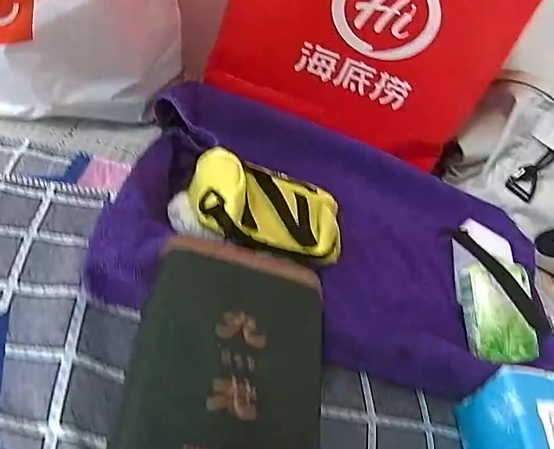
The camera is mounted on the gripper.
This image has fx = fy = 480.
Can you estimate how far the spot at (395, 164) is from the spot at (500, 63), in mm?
137 millimetres
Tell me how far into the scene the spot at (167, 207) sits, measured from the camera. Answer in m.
0.291 metres
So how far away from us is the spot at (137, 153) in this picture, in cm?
35.5 centimetres
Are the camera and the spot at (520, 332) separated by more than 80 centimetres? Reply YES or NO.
NO
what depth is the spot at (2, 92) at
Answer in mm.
304 millimetres
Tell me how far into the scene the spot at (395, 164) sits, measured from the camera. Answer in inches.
16.8 inches
